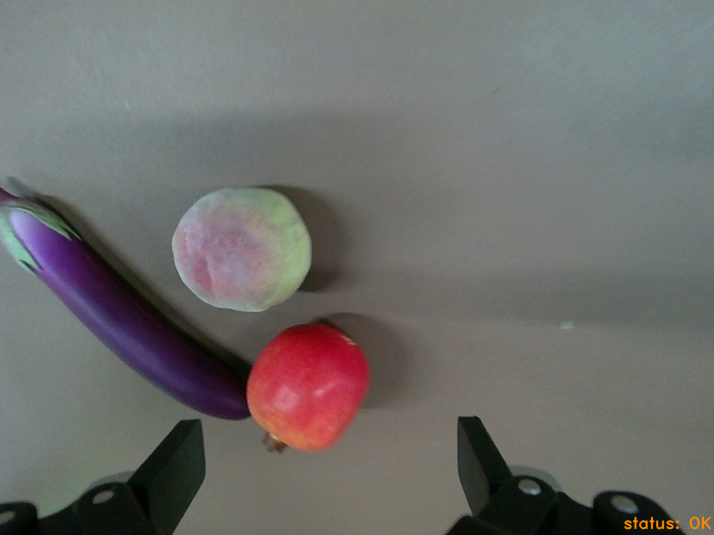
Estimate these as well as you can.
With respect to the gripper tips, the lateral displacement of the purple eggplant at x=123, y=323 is 0.15 m to the left.
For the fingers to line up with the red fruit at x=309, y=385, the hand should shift 0.02 m to the left.
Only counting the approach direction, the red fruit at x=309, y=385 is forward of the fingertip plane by 0.09 m.
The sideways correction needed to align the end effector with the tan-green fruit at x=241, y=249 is 0.05 m to the left.
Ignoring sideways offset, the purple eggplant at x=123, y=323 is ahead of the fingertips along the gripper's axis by 0.14 m.
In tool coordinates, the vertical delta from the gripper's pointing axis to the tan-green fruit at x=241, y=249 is 0.06 m up.
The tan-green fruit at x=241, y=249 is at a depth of 0.23 m.
